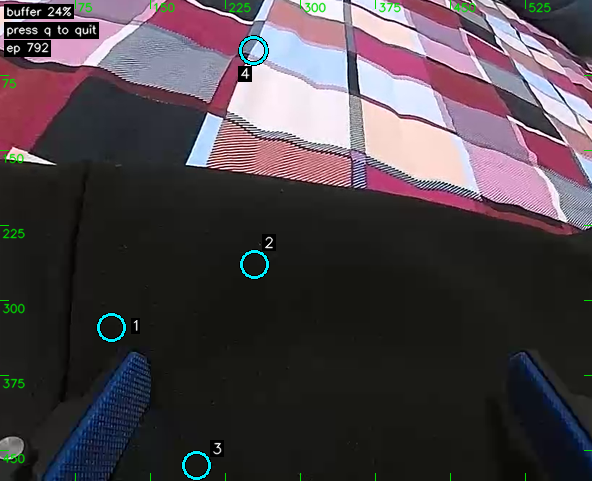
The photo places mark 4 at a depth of 22.8 cm.
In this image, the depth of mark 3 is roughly 10.5 cm.
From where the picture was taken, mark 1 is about 12.2 cm away.
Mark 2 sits 14.5 cm from the camera.
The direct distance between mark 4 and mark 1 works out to 17.1 cm.
